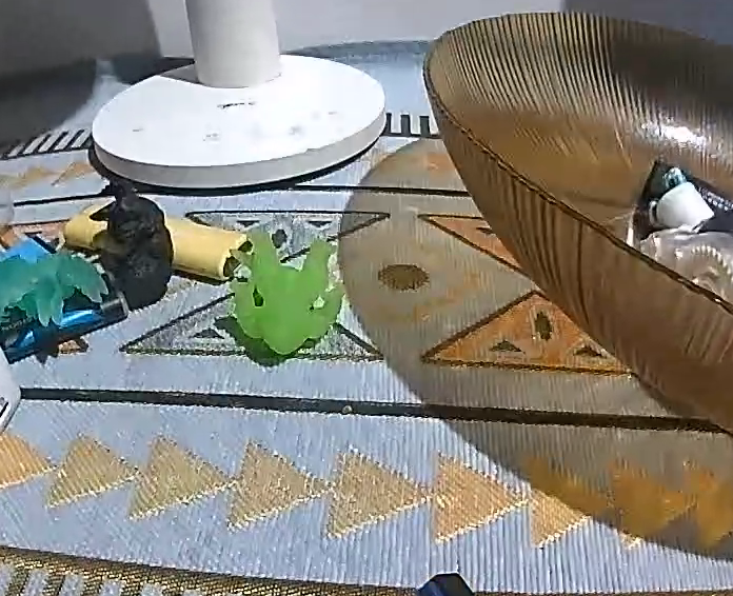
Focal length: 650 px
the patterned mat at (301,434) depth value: 18.3 centimeters
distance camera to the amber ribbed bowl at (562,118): 30.2 centimeters
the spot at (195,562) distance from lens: 14.8 centimeters
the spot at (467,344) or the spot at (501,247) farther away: the spot at (501,247)
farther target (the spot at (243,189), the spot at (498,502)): the spot at (243,189)
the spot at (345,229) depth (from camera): 26.7 centimeters
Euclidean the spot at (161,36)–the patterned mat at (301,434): 33.6 centimeters
